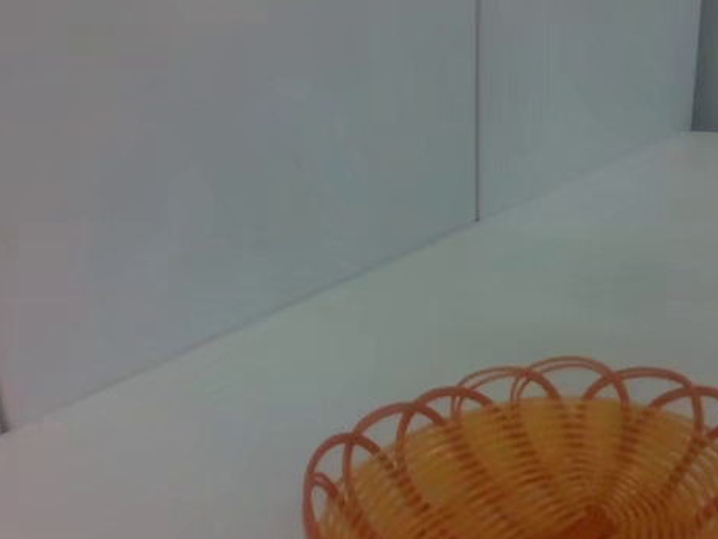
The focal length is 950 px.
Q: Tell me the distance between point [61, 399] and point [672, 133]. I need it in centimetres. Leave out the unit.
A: 65.7
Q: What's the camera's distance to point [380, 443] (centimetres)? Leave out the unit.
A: 42.3
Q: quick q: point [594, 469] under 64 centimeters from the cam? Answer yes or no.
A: yes
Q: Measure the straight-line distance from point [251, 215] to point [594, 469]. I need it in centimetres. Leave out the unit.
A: 25.0
